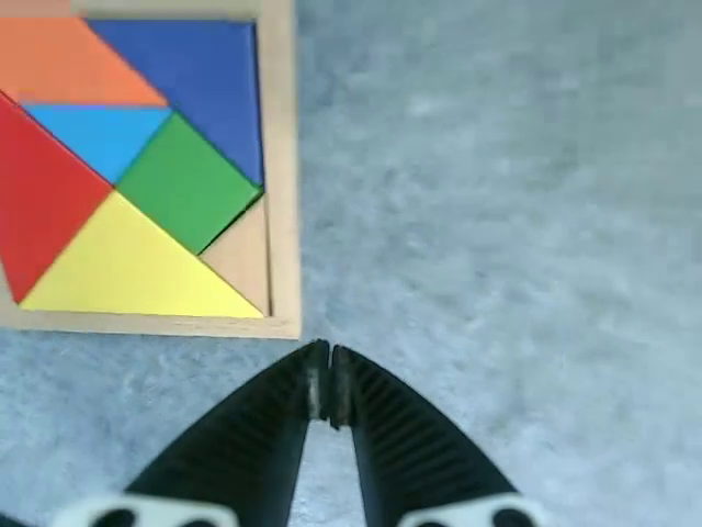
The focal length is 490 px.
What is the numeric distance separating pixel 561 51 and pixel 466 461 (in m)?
0.126

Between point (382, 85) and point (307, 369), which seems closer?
point (307, 369)

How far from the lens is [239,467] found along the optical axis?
0.278 feet

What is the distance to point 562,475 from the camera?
0.233 metres

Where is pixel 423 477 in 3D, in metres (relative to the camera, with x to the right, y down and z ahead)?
(0.010, 0.036, 0.084)

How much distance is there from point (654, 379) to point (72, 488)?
0.279 m

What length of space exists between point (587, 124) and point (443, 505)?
0.433 ft

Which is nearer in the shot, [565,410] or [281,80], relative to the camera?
[281,80]

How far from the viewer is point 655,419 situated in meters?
0.217

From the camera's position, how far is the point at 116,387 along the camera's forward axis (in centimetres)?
22.1

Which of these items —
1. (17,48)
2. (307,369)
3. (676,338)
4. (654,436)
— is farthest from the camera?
(654,436)

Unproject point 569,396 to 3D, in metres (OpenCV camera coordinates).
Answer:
(0.088, 0.057, 0.214)

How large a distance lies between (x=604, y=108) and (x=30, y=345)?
242 millimetres

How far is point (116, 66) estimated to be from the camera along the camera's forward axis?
152mm

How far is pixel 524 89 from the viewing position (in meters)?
0.157

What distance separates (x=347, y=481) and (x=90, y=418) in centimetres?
12.4

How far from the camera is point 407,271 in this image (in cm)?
18.9

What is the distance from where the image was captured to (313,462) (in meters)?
0.235

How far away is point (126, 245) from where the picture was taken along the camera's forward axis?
18.0 centimetres

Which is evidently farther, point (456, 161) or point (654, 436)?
point (654, 436)

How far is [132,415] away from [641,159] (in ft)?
0.765

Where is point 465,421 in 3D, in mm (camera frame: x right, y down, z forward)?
(45, 70, 222)

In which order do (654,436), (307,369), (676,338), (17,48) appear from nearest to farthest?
(307,369) → (17,48) → (676,338) → (654,436)
